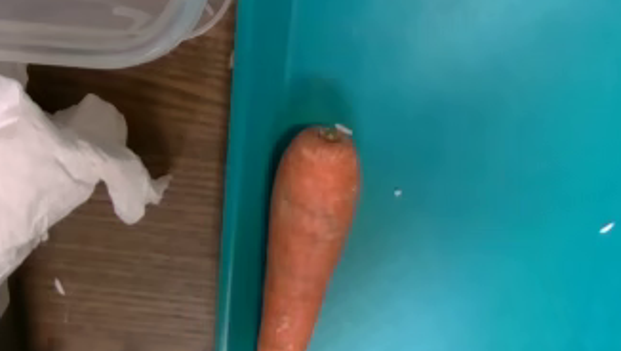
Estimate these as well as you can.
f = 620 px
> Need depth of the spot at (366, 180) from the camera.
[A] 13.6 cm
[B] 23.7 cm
B
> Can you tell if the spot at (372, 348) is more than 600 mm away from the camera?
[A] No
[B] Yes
A
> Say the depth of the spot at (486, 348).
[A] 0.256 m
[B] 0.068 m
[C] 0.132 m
A
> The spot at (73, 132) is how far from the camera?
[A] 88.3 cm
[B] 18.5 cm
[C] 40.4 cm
B
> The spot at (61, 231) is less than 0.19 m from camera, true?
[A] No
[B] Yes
A
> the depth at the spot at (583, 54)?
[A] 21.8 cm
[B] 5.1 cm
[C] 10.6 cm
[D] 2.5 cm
A
